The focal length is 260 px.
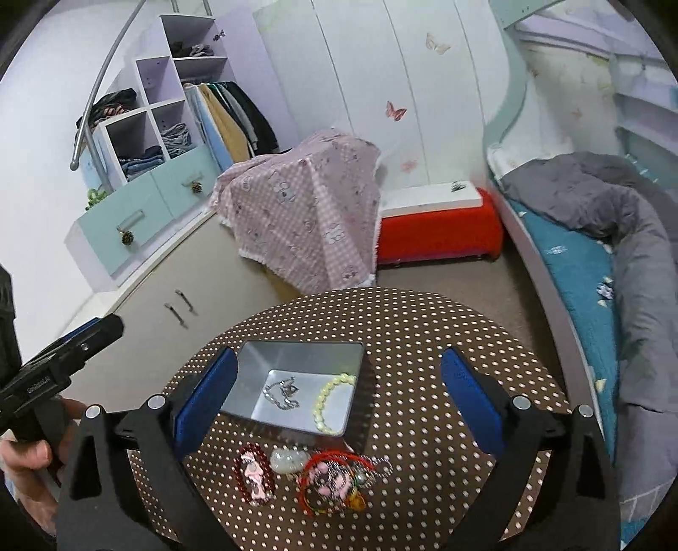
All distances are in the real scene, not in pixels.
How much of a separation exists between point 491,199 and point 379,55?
104.0 centimetres

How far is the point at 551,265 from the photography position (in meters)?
0.64

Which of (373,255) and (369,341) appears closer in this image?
(369,341)

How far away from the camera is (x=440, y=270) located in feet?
4.59

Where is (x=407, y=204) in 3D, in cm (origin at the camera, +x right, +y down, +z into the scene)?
(36.7, -38.2, 132.1)

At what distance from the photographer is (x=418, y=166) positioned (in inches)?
55.93

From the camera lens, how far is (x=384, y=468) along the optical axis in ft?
0.61

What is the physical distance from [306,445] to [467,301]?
1162mm

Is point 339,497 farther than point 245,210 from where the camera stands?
No

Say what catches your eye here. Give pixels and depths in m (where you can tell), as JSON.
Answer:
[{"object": "red cord bracelet", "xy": [335, 479]}, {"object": "silver chain", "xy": [282, 392]}, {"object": "clear stone", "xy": [288, 460]}, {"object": "dark red bead bracelet", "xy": [252, 473]}, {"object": "pale bead bracelet", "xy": [319, 406]}, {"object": "round dotted table", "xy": [424, 331], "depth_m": 0.296}]

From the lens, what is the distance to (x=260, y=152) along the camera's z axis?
50.95 inches

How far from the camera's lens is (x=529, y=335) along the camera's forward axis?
34.90 inches

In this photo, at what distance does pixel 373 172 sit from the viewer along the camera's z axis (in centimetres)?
131.2

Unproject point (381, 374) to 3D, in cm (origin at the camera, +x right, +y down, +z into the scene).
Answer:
(4.8, 10.7, 27.0)

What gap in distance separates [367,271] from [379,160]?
0.79 metres

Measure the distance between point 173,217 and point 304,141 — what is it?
34.86 inches

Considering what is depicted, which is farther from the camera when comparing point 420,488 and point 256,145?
point 256,145

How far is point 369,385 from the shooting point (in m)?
0.23
